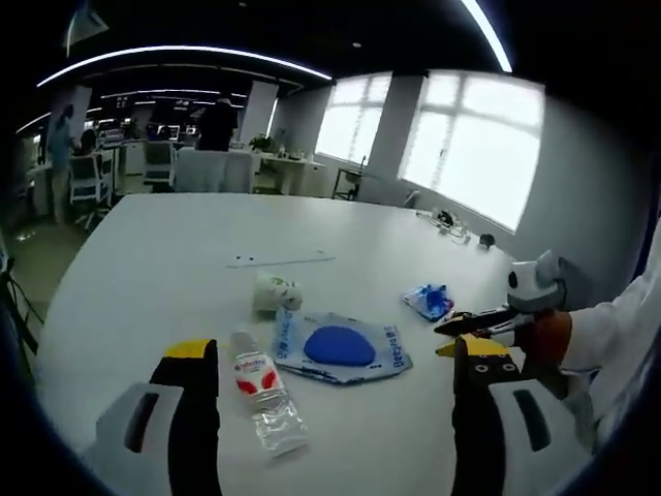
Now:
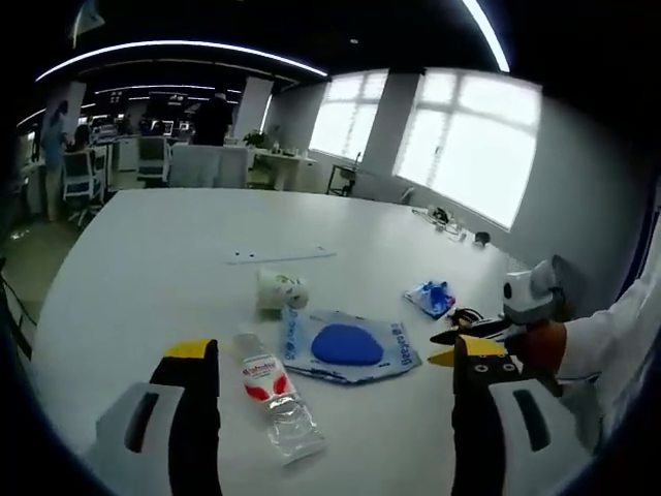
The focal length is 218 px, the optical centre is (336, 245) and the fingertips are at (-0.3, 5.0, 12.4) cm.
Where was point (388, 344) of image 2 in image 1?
[381, 346]
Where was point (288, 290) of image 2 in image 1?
[283, 293]
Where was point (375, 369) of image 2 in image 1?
[366, 370]
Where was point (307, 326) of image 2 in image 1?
[301, 327]
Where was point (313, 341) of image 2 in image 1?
[306, 341]
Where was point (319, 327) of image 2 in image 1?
[313, 328]
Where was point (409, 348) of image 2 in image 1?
[401, 351]
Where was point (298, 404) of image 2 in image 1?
[285, 398]
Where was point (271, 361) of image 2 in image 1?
[261, 358]
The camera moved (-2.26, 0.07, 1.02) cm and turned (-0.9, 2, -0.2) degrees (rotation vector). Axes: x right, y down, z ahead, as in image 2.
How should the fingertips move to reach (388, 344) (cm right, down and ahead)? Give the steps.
Match in image 1: (381, 346)
Lens distortion: small
Corrected for the turn = (381, 346) rotated by (0.9, -2, 0.2) degrees = (372, 341)
Shift in x = 372 - 388 = -16 px
Pixels from centre = 372 - 336 = 36 px
Depth = (focal length × move right - pixels from centre × move ahead) / shift = (218 × (-2.26) - 36 × 1.02) / (-16) = (-492.68 - 36.72) / (-16) = -529.4 / (-16) = 33.1 cm
Right of the camera ≈ 8.8 cm
Down from the camera ≈ 16.7 cm
From the fingertips = (right, down, depth) - fingertips = (8.8, 16.7, 33.1) - (-0.3, 5.0, 12.4) = (9.1, 11.7, 20.7) cm
Between the fingers? no
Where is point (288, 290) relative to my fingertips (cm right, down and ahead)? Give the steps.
Match in image 1: (283, 293)
Lens distortion: small
Corrected for the turn = (283, 293) rotated by (0.9, -2, 0.2) degrees = (275, 290)
Shift in x = 275 - 288 = -13 px
Pixels from centre = 275 - 336 = -61 px
Depth = (focal length × move right - pixels from centre × move ahead) / shift = (218 × (-2.26) - (-61) × 1.02) / (-13) = (-492.68 - (-62.22)) / (-13) = -430.46 / (-13) = 33.1 cm
Right of the camera ≈ -7.5 cm
Down from the camera ≈ 7.2 cm
From the fingertips = (right, down, depth) - fingertips = (-7.5, 7.2, 33.1) - (-0.3, 5.0, 12.4) = (-7.2, 2.2, 20.7) cm
Between the fingers? no
